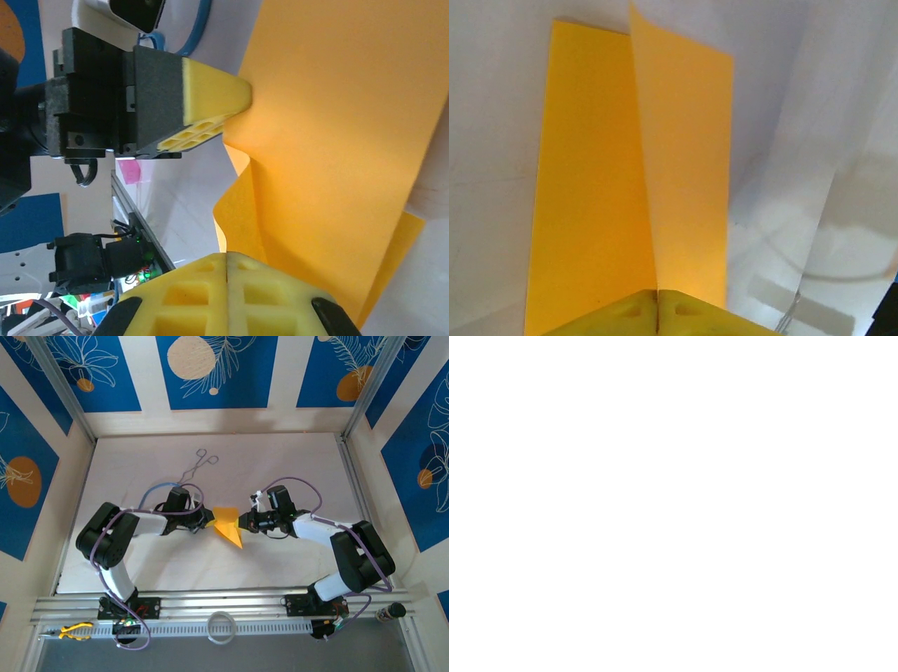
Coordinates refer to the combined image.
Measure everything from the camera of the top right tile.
Query: How far is the point at (x=581, y=227) from where the picture was taken in inches? Answer in a sentence.
Result: The point at (x=581, y=227) sits 4.3 inches from the camera.
Query: At what distance from the camera does the paper at (x=632, y=166) appear in inches? Answer in a sentence.
Result: Along the camera's viewing axis, the paper at (x=632, y=166) is 4.8 inches out.
Query: Straight-line distance, the point at (x=818, y=38) to the paper at (x=632, y=166) in inches? Answer in a sentence.
Result: The real-world distance between the point at (x=818, y=38) and the paper at (x=632, y=166) is approximately 8.4 inches.
Query: Of the point at (x=697, y=232) and the point at (x=544, y=49), is the latter farther from the camera? (Y/N)
Result: N.
